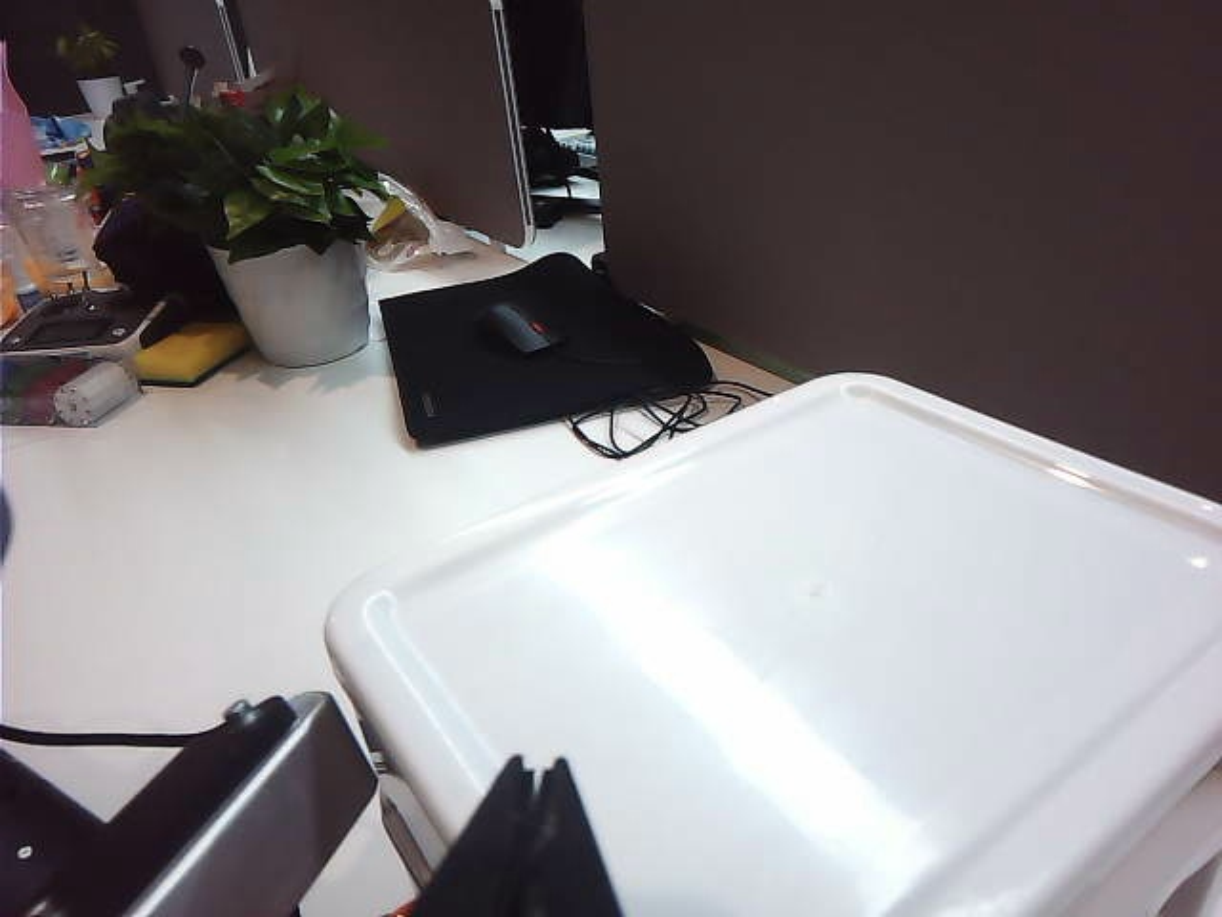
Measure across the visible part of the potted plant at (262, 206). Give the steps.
Real size ≈ 18.4 cm
Endpoints: (214, 255), (348, 121)
Apparent size = √((348 − 214)² + (255 − 121)²) = 190 px
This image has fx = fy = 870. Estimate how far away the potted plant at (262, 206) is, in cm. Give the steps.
Depth = focal length × real size ÷ apparent size = 870 × 18.4 ÷ 190 = 84.3 cm
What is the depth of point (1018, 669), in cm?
15.5
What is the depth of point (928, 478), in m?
0.207
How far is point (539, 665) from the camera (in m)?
0.162
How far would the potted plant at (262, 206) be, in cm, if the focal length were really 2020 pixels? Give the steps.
Depth = focal length × real size ÷ apparent size = 2020 × 18.4 ÷ 190 = 195.6 cm
